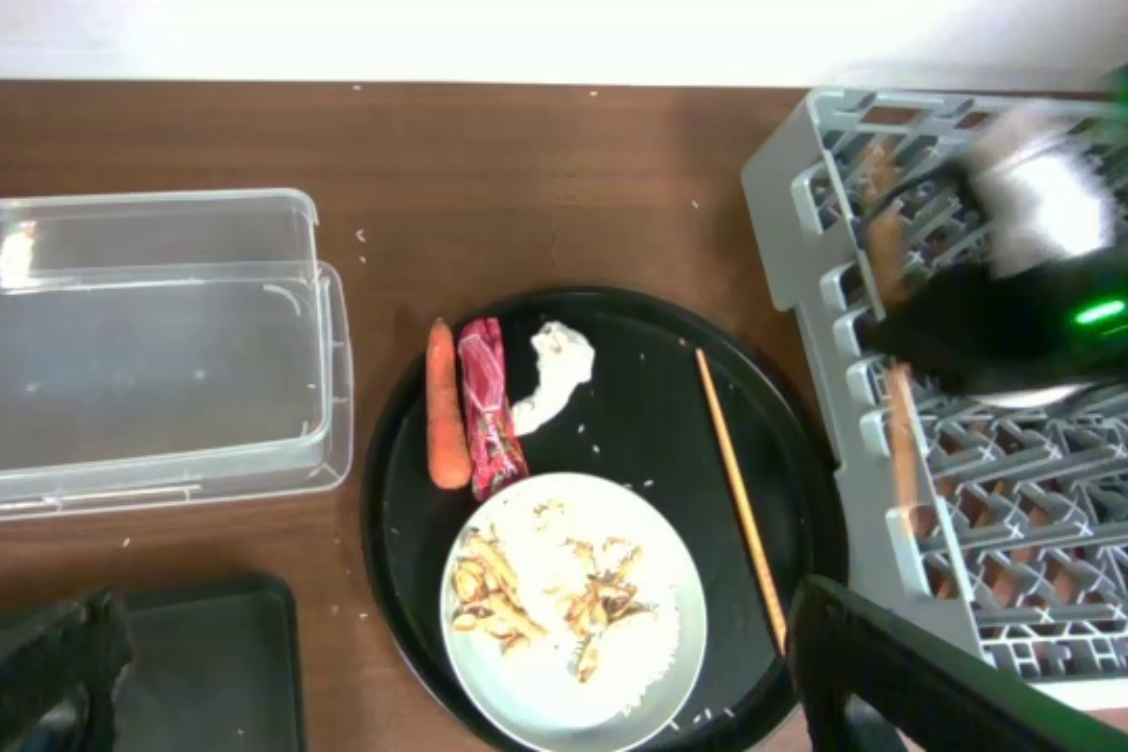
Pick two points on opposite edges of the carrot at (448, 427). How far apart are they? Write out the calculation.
True size ~ 12.3 cm
Edge pixels: (445, 324), (450, 487)
Size in pixels = sqrt((450 - 445)**2 + (487 - 324)**2) = 163 px
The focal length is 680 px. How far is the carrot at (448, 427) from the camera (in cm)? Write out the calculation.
Distance = focal length * true size / size in pixels = 680 * 12.3 / 163 = 51.3 cm
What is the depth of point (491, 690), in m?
0.45
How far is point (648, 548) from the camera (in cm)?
49.8
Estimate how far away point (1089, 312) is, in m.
0.28
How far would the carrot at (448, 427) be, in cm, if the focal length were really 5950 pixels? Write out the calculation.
Distance = focal length * true size / size in pixels = 5950 * 12.3 / 163 = 449.0 cm
